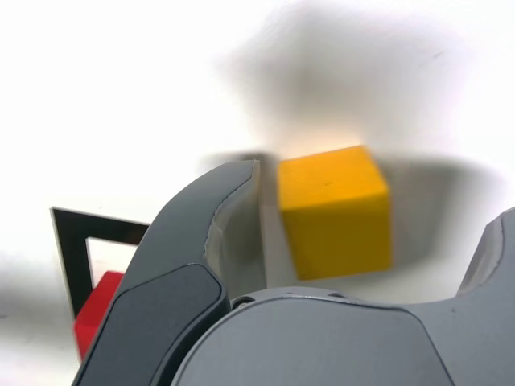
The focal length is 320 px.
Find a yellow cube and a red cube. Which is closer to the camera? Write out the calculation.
Yellow cube: pixel (333, 210), depth: about 11.3 cm
Red cube: pixel (96, 310), depth: about 17.2 cm
Comparison: 11.3 < 17.2
Closer: yellow cube
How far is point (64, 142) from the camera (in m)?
0.152
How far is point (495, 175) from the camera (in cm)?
14.9
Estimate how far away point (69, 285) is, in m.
0.206
